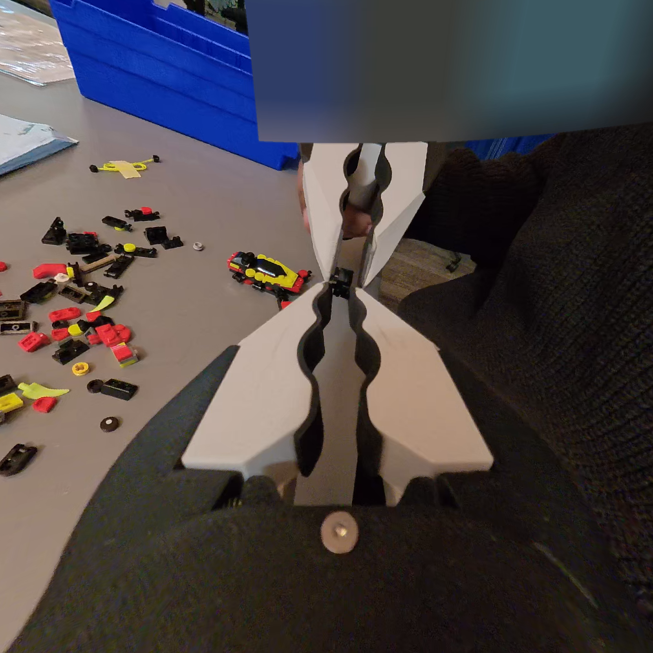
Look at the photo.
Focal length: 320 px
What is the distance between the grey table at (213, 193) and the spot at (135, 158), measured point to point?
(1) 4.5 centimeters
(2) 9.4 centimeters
(2)
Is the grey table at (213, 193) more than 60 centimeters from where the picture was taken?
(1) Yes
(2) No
(2)
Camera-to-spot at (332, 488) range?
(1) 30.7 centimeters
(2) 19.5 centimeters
(2)
